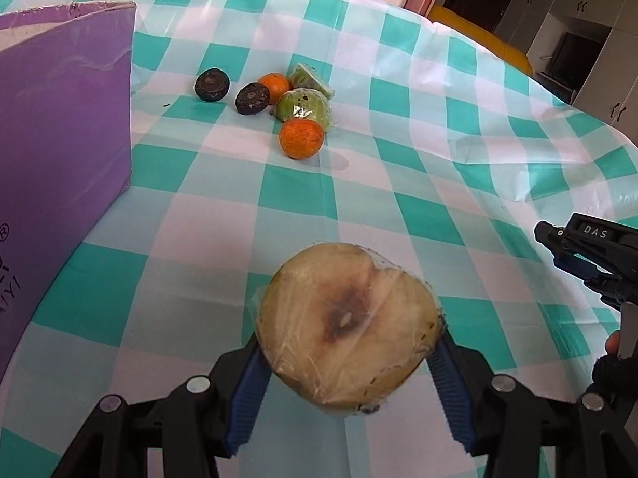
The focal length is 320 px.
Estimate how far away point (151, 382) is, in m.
0.106
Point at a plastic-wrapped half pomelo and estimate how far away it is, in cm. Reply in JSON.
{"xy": [346, 324], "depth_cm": 9.9}
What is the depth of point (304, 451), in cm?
11.1
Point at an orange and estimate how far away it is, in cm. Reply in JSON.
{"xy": [300, 137], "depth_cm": 24.5}
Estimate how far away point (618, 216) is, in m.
0.313
